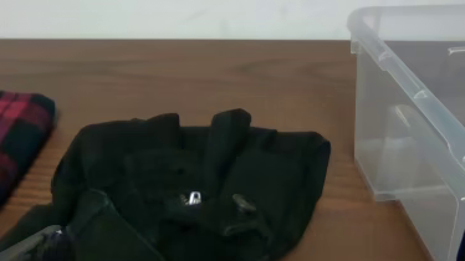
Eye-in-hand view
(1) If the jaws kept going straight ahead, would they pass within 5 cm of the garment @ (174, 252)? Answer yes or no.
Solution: No
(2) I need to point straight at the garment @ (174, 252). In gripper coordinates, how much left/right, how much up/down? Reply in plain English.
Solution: To line the gripper up with the garment @ (174, 252) in its own frame, it should move 4.3 cm left and 8.8 cm down.
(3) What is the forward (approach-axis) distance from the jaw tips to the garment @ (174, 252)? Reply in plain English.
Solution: The gripper's remaining advance to be level with the garment @ (174, 252) is 8.1 cm.
